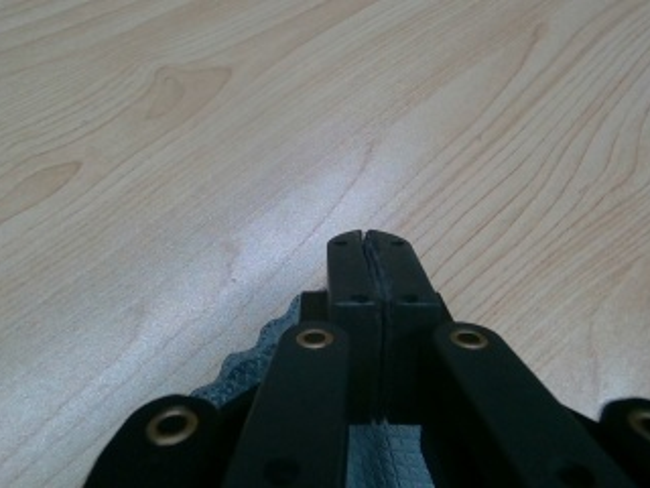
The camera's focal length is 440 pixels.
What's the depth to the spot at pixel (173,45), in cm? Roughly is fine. 18
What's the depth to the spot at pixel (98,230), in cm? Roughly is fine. 14
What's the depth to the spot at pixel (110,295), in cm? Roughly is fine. 13
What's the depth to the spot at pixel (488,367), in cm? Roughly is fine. 7
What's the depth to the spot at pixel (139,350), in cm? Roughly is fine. 13
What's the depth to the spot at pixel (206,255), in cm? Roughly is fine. 14
